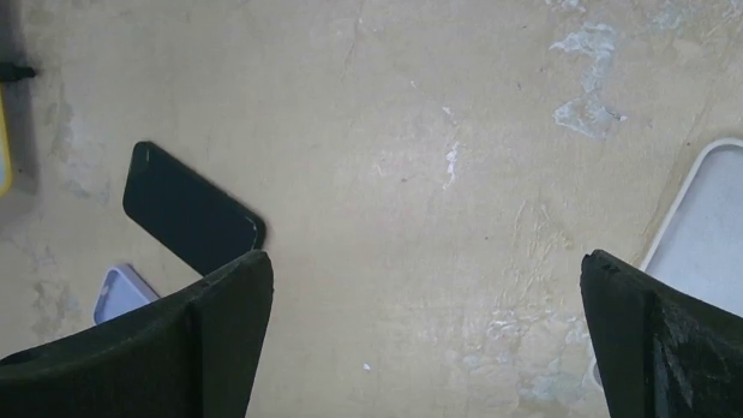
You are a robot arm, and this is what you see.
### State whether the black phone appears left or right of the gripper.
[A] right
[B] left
[B]

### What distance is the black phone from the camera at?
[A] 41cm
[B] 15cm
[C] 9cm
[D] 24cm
[A]

